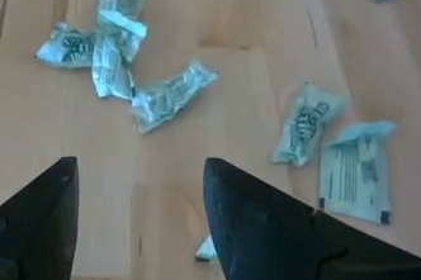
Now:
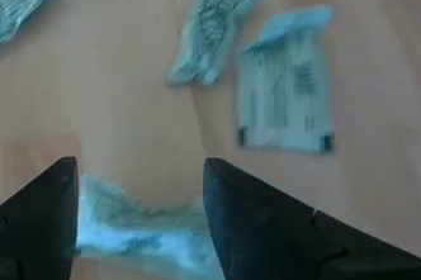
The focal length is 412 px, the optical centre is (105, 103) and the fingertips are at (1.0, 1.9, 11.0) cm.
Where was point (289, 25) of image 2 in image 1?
[361, 132]
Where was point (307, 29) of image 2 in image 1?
[373, 136]
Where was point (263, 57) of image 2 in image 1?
[340, 152]
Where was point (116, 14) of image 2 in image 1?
[239, 111]
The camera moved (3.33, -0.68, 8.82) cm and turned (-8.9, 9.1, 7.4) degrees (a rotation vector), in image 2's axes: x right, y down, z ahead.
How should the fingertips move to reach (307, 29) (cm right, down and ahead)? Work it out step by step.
Match in image 1: (373, 136)
Lens distortion: small, but the shift is too small to rely on once the turn is undone
Depth by eye ≈ 16.0 cm
Right of the camera = (x − centre x) × depth / focal length = (307 − 105) × 16.0 / 412 = 7.8 cm
Down from the camera = (y − centre y) × depth / focal length = (29 − 103) × 16.0 / 412 = -2.9 cm
Offset = (right, down, depth) − fingertips = (7.8, -2.9, 16.0) − (1.0, 1.9, 11.0) = (6.8, -4.8, 5.0) cm
Between the fingers? no
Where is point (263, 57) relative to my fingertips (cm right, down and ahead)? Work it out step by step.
Match in image 1: (340, 152)
Lens distortion: small
Without the rotation = (340, 152) rotated by (8.9, -9.1, -7.4) degrees = (260, 62)
Parallax in y = 62 − 57 = 5 px, too small to triangulate
Depth by eye ≈ 15.5 cm
Right of the camera = (x − centre x) × depth / focal length = (263 − 105) × 15.5 / 412 = 5.9 cm
Down from the camera = (y − centre y) × depth / focal length = (57 − 103) × 15.5 / 412 = -1.7 cm
Offset = (right, down, depth) − fingertips = (5.9, -1.7, 15.5) − (1.0, 1.9, 11.0) = (4.9, -3.6, 4.5) cm
Between the fingers? no
